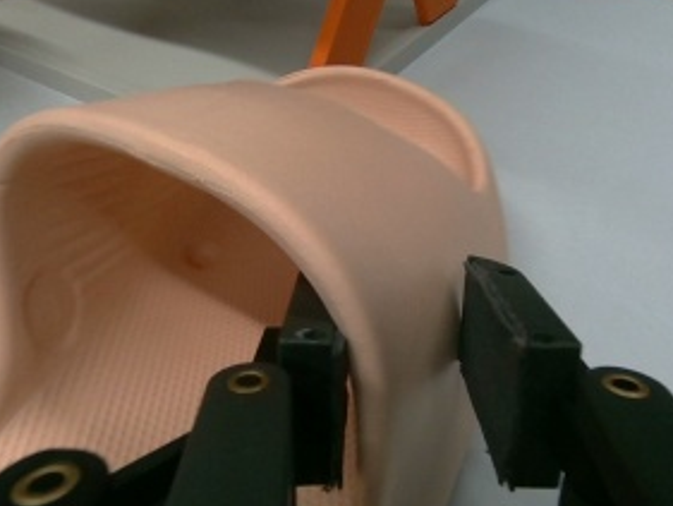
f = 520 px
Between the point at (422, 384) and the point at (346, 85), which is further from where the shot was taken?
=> point at (346, 85)
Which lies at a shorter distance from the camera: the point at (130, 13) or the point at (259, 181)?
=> point at (259, 181)
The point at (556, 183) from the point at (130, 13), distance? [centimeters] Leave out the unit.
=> 25.1
